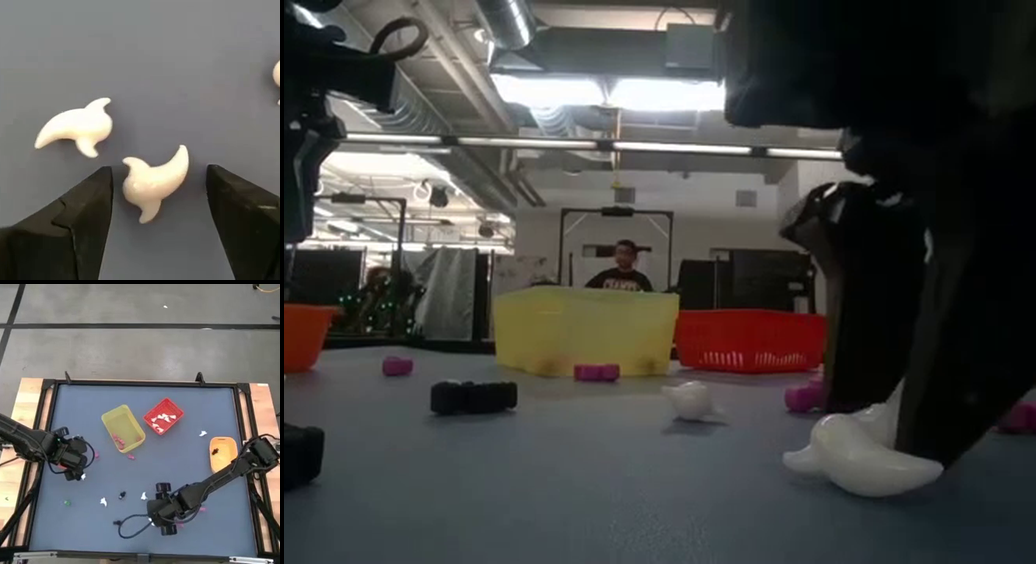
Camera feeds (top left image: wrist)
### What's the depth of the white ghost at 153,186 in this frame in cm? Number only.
10.3

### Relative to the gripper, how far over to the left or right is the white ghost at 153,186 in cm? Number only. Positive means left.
0.4

